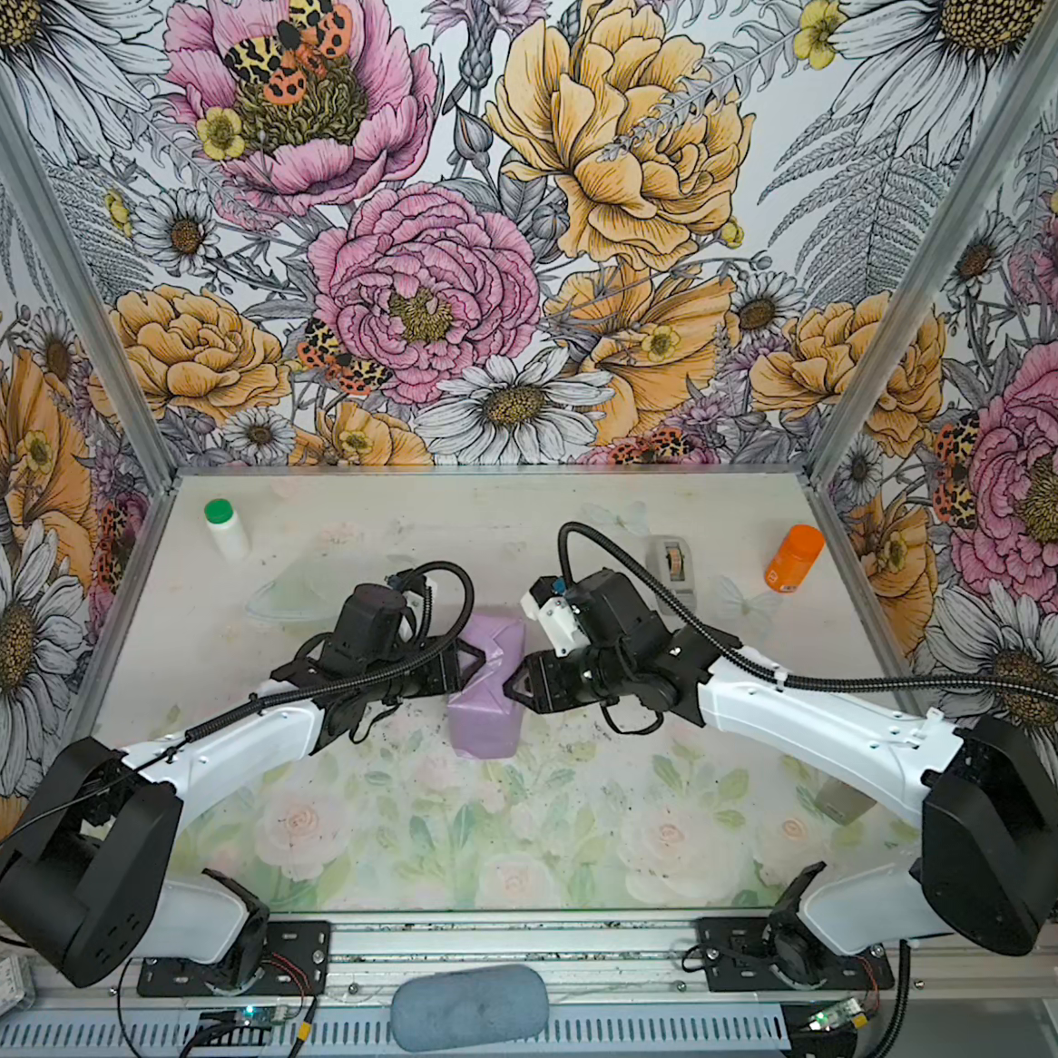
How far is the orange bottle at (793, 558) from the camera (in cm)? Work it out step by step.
Actual size: about 11.4 cm
Edge pixels: (773, 590), (813, 525)
Apparent size = sqrt((813 - 773)^2 + (590 - 525)^2) = 76 px
Focal length: about 690 px
Depth = focal length * actual size / apparent size = 690 * 11.4 / 76 = 103.5 cm
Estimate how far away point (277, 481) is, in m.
1.222
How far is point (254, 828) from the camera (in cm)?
84.3
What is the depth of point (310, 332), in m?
1.077
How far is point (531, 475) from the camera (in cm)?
126.5
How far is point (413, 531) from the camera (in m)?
1.165
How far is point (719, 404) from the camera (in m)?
1.191
